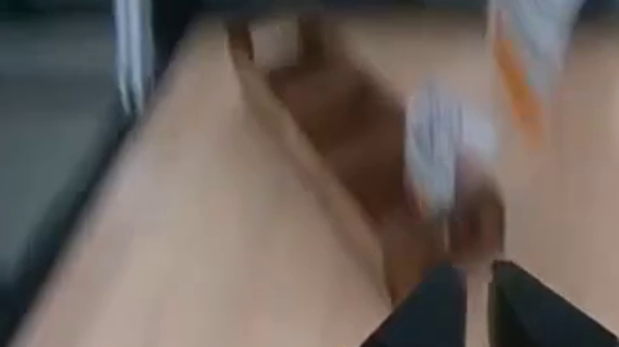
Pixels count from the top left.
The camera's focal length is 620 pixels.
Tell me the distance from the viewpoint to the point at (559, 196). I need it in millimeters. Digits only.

380

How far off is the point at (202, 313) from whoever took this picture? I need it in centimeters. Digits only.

38.8

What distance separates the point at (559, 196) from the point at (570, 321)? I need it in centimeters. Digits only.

33.0

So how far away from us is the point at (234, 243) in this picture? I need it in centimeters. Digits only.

42.2

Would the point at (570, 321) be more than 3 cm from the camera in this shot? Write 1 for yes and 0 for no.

1

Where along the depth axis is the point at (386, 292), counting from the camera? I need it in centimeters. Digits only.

36.1

